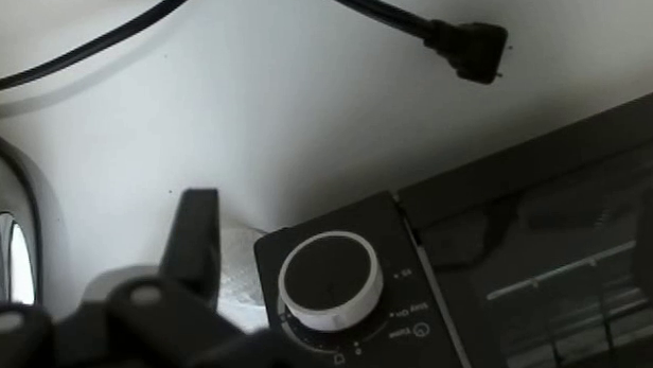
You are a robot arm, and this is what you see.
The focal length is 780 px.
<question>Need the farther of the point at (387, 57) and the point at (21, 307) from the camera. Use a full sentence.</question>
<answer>Comparing the point at (387, 57) with the point at (21, 307), the object at greater depth is the point at (387, 57).</answer>
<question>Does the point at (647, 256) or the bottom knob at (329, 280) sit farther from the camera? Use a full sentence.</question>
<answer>Out of the point at (647, 256) and the bottom knob at (329, 280), the one further from the camera is the bottom knob at (329, 280).</answer>
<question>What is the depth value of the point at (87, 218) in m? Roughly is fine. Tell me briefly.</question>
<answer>The depth of the point at (87, 218) is 0.38 m.</answer>
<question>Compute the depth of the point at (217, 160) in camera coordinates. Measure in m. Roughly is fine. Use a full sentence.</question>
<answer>The range from the camera to the point at (217, 160) is 0.37 m.</answer>
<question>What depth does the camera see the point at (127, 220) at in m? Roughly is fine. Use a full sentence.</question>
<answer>In this image, the depth of the point at (127, 220) is roughly 0.38 m.</answer>
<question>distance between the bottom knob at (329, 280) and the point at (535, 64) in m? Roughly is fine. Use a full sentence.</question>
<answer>From the bottom knob at (329, 280) to the point at (535, 64) it is 0.14 m.</answer>
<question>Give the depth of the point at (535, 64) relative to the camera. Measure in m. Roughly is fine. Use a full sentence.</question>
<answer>Seen from the camera, the point at (535, 64) lies at a depth of 0.37 m.</answer>
